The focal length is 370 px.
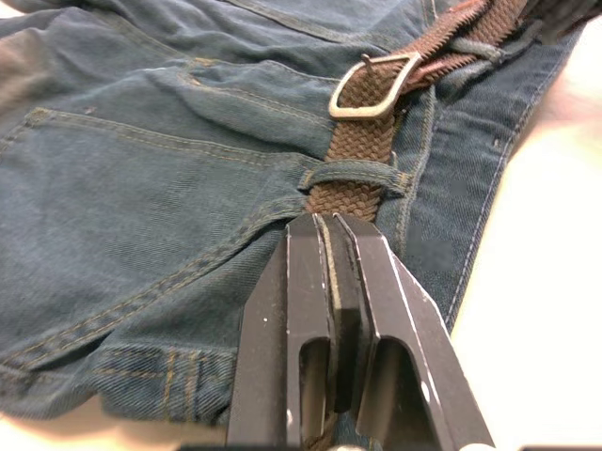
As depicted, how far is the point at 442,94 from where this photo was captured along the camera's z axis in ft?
0.66

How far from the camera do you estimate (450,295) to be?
14.2cm

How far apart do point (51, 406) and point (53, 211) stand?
10.8cm

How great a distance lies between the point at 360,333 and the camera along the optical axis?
60 millimetres

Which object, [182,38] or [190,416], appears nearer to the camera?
[190,416]

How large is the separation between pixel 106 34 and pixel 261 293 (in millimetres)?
307

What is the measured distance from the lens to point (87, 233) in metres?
0.19

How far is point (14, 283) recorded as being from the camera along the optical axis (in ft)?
0.55

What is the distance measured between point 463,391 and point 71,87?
0.982 feet

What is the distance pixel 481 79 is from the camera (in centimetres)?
21.3

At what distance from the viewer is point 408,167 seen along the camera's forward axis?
169 mm

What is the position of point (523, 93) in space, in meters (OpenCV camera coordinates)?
(0.126, -0.073, 0.207)

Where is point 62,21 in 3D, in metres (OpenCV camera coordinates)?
(-0.177, -0.151, 0.277)

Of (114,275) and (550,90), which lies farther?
(550,90)

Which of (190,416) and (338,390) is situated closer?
(338,390)

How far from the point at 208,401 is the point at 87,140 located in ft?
0.60

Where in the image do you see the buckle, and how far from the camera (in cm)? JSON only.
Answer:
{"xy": [373, 85], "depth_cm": 18.4}

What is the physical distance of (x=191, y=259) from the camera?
0.543 ft
